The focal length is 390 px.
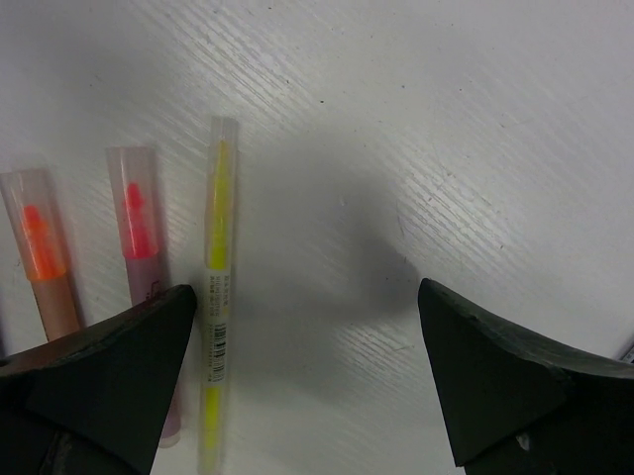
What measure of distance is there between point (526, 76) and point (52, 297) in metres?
0.188

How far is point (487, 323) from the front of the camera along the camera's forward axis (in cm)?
9.9

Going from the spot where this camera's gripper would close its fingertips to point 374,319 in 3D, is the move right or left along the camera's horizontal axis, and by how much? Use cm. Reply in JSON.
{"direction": "right", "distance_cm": 2.7}

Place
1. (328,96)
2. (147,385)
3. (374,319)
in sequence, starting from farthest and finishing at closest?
(374,319)
(328,96)
(147,385)

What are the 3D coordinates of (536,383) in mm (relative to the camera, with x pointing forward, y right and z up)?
(70, 39, -26)

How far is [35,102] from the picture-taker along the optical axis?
13.0 cm

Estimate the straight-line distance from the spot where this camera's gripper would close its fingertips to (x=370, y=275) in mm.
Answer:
26

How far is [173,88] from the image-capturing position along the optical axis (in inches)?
5.19

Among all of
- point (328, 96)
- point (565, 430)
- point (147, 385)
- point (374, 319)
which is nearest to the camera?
point (565, 430)

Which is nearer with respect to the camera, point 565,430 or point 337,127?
point 565,430

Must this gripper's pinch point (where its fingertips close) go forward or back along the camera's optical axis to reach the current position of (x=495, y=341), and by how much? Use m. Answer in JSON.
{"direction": "back", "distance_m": 0.062}

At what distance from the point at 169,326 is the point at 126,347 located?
0.029 metres

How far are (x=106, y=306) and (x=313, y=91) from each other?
0.365 feet

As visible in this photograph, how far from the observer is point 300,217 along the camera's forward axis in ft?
0.474

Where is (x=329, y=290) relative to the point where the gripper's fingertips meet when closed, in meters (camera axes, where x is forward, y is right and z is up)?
(0.003, 0.009, 0.000)

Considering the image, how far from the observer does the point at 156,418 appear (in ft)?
0.374

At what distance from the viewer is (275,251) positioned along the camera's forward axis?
147 millimetres

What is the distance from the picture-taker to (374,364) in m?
0.160

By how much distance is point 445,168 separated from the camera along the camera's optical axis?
0.143 metres

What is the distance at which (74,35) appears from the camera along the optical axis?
126 millimetres

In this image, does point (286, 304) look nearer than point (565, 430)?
No

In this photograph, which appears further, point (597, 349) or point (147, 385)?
point (597, 349)

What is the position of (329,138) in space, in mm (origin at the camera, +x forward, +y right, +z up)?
(138, 4, 36)

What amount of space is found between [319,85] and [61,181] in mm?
97

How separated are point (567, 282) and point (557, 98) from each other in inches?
2.81

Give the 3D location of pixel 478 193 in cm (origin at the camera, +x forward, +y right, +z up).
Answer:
(14.6, 6.0, 1.8)
